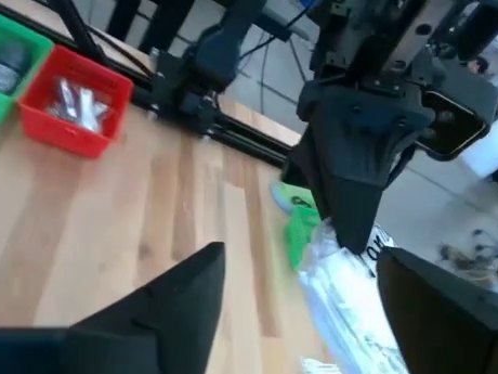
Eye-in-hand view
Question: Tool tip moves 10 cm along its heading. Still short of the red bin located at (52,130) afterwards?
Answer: Yes.

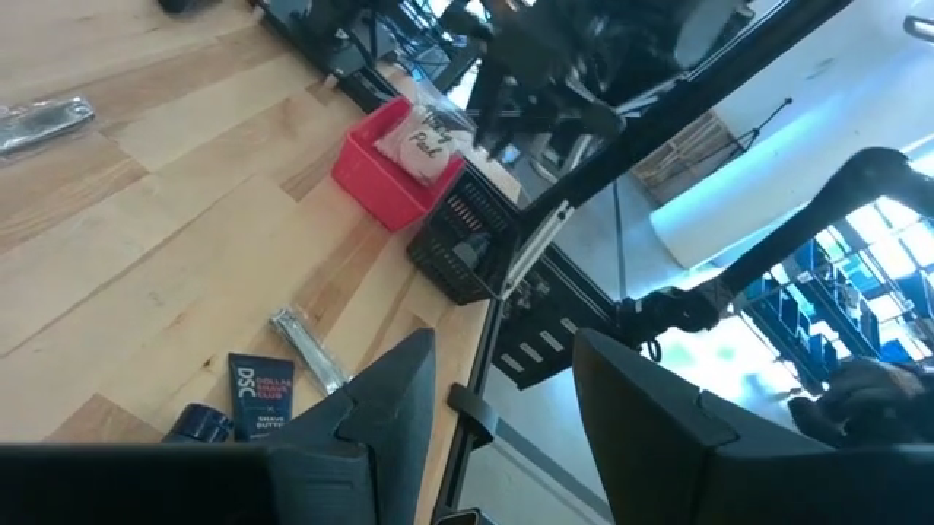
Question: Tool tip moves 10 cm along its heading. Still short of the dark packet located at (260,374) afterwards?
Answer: Yes.

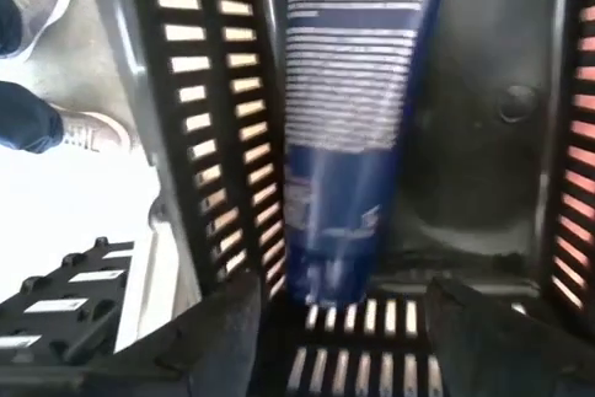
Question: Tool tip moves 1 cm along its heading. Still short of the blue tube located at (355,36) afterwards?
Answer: Yes.

